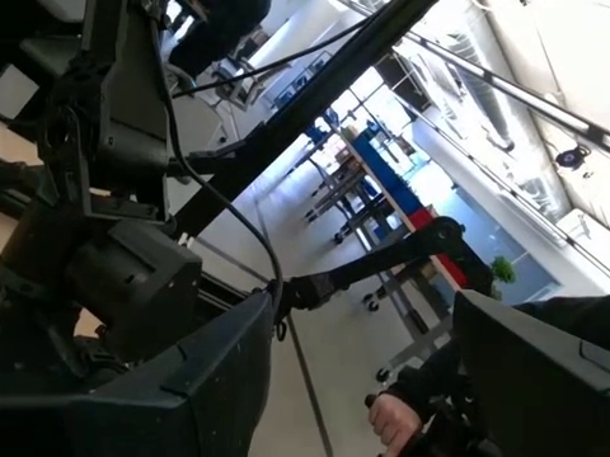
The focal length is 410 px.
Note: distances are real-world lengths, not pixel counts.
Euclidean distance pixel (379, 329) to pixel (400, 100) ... 2.7 metres
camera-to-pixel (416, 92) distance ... 4.8 metres
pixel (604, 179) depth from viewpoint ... 4.2 metres
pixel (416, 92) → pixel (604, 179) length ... 2.2 metres
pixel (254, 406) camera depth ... 0.1 metres
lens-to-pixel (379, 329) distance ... 4.2 metres
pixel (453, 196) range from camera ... 4.9 metres
